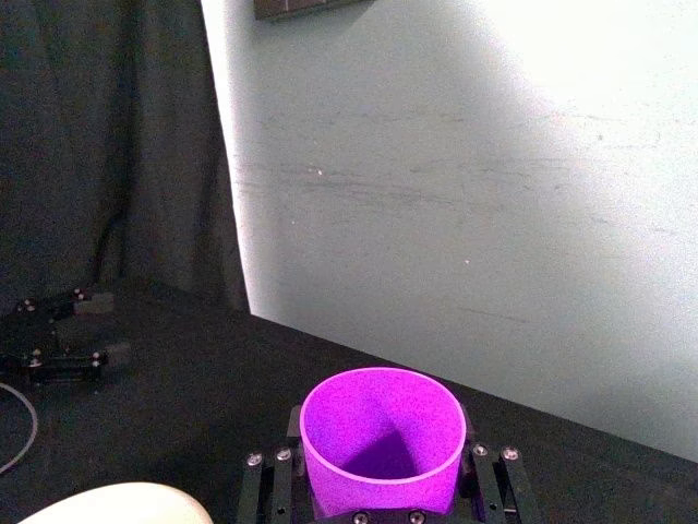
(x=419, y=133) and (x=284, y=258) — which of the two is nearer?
(x=419, y=133)

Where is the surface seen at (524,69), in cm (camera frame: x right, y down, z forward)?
(25.3, -27.8, 61.3)

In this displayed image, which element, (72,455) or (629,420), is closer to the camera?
(72,455)

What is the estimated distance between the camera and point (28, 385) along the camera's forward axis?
49.2cm

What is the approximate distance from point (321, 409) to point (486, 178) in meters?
0.610

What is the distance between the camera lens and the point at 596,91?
1.871 feet

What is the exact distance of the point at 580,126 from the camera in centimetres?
59.1

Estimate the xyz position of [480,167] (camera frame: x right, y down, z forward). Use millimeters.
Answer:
(212, -152, 687)

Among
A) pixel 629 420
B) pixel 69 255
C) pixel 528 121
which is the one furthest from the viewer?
pixel 69 255

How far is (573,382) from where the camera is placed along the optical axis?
2.297ft

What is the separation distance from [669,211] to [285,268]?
29.13 inches

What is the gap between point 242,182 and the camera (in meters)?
1.026

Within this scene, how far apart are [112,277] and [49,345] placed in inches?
22.17

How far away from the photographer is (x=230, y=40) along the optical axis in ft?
3.060

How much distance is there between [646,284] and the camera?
59.9cm

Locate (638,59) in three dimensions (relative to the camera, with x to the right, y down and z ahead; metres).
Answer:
(0.365, -0.256, 0.535)

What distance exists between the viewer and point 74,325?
0.644 m

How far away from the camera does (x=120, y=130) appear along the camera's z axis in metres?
0.821

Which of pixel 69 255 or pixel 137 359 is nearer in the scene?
pixel 137 359

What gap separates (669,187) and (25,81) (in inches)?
38.83

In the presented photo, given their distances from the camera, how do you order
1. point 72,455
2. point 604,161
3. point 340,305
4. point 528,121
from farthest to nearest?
point 340,305 → point 528,121 → point 604,161 → point 72,455

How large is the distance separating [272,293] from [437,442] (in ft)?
3.130

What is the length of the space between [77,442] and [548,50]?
733mm
